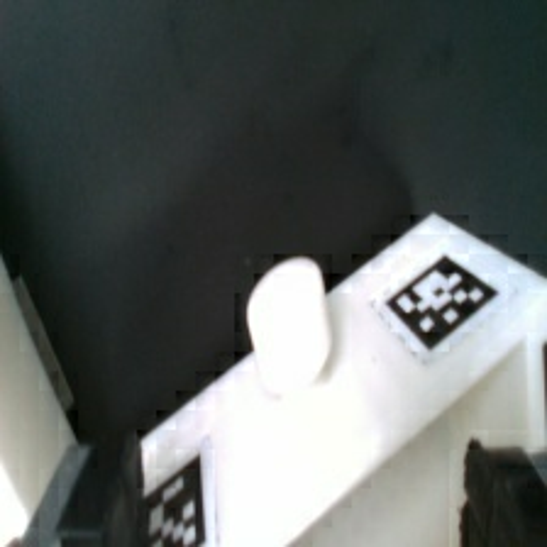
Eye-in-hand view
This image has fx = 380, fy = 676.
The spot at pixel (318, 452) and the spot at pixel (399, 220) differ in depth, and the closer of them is the spot at pixel (318, 452).
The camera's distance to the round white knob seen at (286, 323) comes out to 9 centimeters.
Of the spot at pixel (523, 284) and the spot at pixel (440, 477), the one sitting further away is the spot at pixel (440, 477).
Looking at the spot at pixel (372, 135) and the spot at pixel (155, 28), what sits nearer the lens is the spot at pixel (155, 28).
